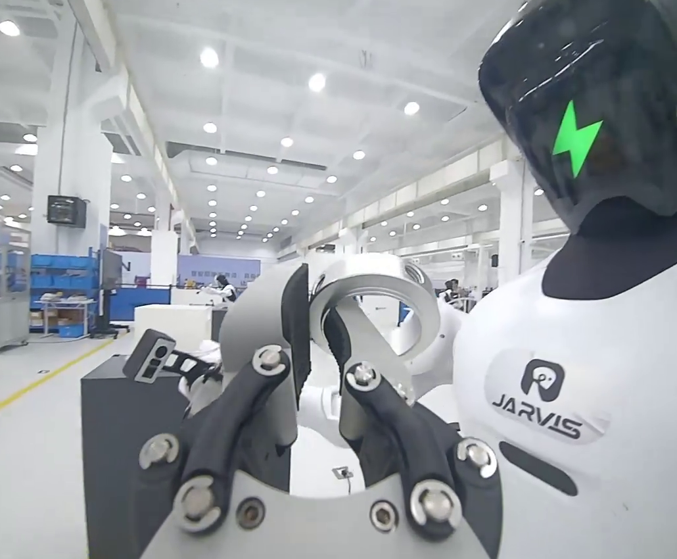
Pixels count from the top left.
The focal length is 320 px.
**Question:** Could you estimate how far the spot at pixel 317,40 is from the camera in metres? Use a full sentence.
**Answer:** From the viewpoint of this photo, the spot at pixel 317,40 is 4.61 m away.

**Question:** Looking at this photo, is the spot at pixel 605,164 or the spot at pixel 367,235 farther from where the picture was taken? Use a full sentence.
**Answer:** Of the spot at pixel 605,164 and the spot at pixel 367,235, the camera is farther from the spot at pixel 367,235.

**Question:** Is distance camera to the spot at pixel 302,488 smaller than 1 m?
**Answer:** No

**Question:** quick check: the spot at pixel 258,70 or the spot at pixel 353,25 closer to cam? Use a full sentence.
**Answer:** Looking at the spot at pixel 258,70 and the spot at pixel 353,25, what sits nearer the lens is the spot at pixel 353,25.

